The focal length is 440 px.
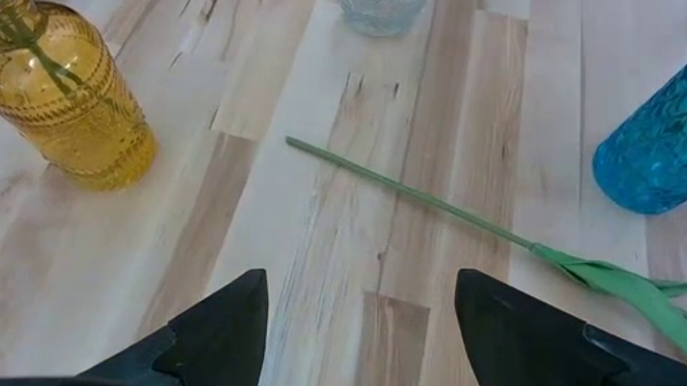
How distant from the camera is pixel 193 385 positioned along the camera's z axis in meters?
0.059

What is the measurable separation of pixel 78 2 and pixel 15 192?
0.570 feet

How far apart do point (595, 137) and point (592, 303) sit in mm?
126

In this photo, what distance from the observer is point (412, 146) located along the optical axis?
0.309m

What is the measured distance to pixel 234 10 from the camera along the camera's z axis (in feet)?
1.170

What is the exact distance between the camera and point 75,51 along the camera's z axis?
0.209 metres

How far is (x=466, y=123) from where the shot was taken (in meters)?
0.322

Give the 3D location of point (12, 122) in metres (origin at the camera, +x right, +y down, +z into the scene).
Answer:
(-0.166, -0.035, 0.210)

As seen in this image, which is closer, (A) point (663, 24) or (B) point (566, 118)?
(B) point (566, 118)

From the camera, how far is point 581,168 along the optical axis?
12.29 inches

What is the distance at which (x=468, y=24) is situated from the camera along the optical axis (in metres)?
0.370

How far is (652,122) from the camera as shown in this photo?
263mm

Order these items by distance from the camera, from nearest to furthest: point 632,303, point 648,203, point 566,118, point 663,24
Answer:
point 632,303 → point 648,203 → point 566,118 → point 663,24

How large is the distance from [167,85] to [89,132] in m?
0.100

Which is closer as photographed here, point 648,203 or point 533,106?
point 648,203

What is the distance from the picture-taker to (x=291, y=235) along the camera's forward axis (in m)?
0.271

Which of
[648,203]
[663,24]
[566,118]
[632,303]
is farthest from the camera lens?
[663,24]

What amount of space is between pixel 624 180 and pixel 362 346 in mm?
200

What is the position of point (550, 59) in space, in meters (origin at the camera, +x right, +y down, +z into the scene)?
(0.165, -0.106, 0.359)

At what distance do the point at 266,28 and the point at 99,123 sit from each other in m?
0.167

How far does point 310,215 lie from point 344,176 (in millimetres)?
37

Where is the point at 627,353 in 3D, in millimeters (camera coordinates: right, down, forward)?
(42, 24, 65)
